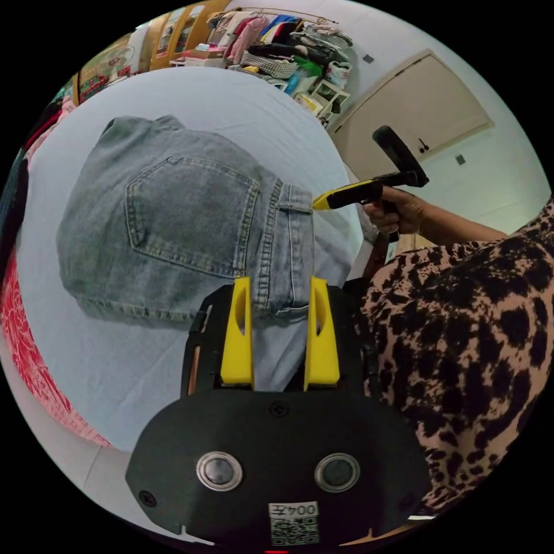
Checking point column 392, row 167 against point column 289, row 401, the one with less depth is point column 289, row 401.
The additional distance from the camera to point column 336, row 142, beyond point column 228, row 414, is 1593 millimeters.
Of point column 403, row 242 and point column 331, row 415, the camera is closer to point column 331, row 415.
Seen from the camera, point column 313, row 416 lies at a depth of 43 millimeters.
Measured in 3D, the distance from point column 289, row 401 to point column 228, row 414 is 22 millimeters.
